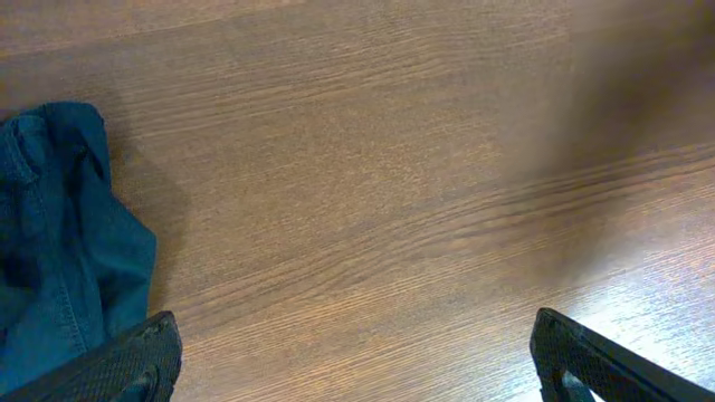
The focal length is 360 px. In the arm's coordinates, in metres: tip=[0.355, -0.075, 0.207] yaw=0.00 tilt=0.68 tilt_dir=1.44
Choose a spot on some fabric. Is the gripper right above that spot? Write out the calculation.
Fabric: at (78, 247)
Spot straight below the gripper: (330, 297)
Error right in the image ≈ -0.181 m
Error up in the image ≈ 0.035 m
Image right, in the arm's axes = (cos(yaw), sin(yaw)) = (cos(0.00), sin(0.00)) = (1.000, 0.000)
Image up, in the arm's axes = (-sin(yaw), cos(yaw)) = (0.000, 1.000)
Move = error right × image right + error up × image up = -0.181 × (1.000, 0.000) + 0.035 × (0.000, 1.000) = (-0.181, 0.035) m
New position = tip + move = (0.355, -0.075) + (-0.181, 0.035) = (0.174, -0.040) m
Distance to move = √((-0.181)² + 0.035²) = 0.184 m
Lined up (within 0.02 m)? 0.184 ≥ 0.02, so no
